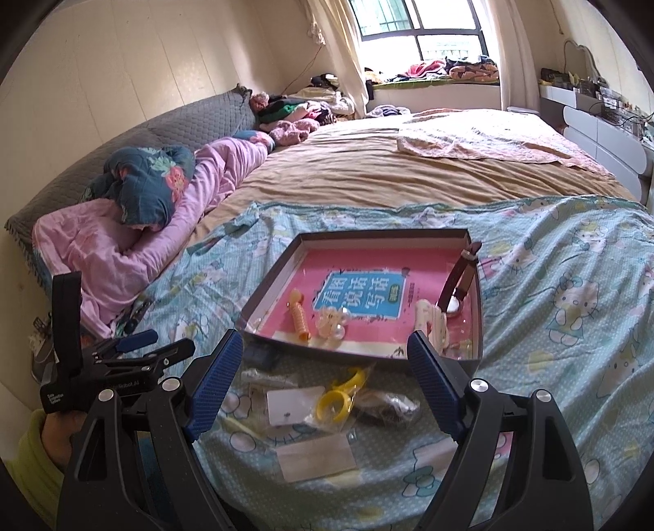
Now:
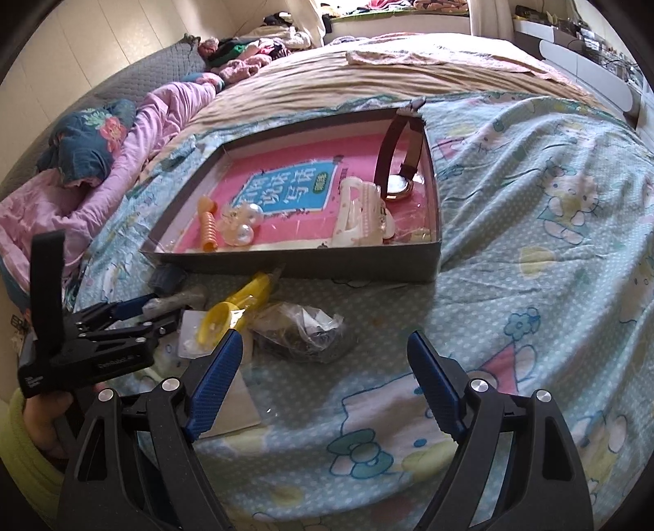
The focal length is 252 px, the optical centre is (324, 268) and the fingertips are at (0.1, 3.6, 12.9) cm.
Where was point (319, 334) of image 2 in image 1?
[409, 412]
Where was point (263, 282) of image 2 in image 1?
[362, 376]
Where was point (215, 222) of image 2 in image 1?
[304, 313]
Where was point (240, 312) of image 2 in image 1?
[351, 399]
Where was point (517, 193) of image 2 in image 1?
[534, 311]
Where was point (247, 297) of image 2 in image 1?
[353, 387]
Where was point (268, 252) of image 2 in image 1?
[363, 354]
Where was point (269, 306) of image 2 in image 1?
[366, 392]
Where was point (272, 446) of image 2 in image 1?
[367, 480]
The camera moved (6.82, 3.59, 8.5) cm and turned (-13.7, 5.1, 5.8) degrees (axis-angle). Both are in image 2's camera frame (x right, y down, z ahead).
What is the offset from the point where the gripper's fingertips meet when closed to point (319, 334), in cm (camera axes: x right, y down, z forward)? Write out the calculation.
Match in image 1: (409, 412)
Lens distortion: too large to triangulate
Depth ≈ 13.0 cm
Right of the camera = (x - centre x) · depth / focal length = (319 - 324) · 13.0 / 252 = -0.3 cm
Down from the camera = (y - centre y) · depth / focal length = (334 - 268) · 13.0 / 252 = 3.4 cm
Offset = (right, down, depth) - fingertips = (-0.3, 3.4, 13.0) - (0.1, 3.6, 12.9) = (-0.4, -0.2, 0.1) cm
Would closing now pinch that exact spot? yes
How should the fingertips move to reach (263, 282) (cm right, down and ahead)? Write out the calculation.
Match in image 1: (362, 376)
Lens distortion: too large to triangulate
Depth ≈ 17.0 cm
Right of the camera = (x - centre x) · depth / focal length = (263 - 324) · 17.0 / 252 = -4.1 cm
Down from the camera = (y - centre y) · depth / focal length = (282 - 268) · 17.0 / 252 = 0.9 cm
Offset = (right, down, depth) - fingertips = (-4.1, 0.9, 17.0) - (0.1, 3.6, 12.9) = (-4.2, -2.7, 4.1) cm
Would closing now pinch that exact spot? no
